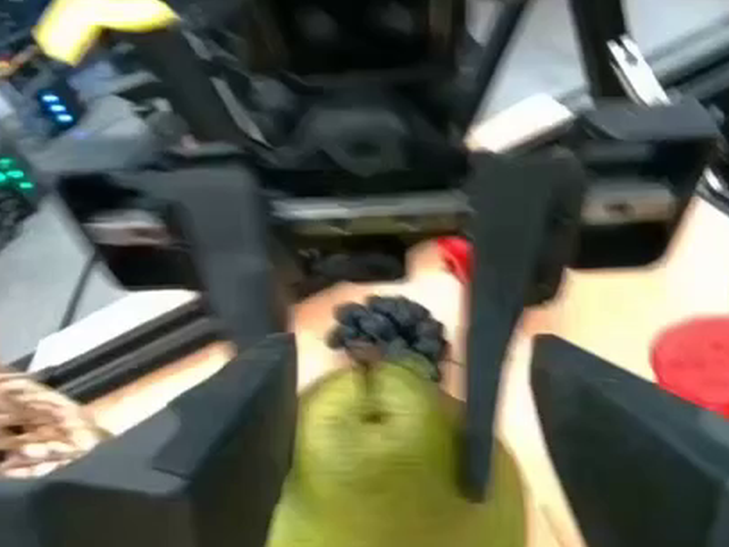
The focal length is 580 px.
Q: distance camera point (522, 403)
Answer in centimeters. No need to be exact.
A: That's 41 centimeters.
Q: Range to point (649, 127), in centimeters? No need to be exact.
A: 15 centimeters.
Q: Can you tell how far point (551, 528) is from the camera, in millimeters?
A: Point (551, 528) sits about 335 millimeters away.
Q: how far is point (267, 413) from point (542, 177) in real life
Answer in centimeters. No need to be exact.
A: Just about 9 centimeters.
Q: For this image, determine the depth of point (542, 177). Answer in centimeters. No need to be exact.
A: I'd say 14 centimeters.
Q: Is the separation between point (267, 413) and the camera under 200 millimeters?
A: yep
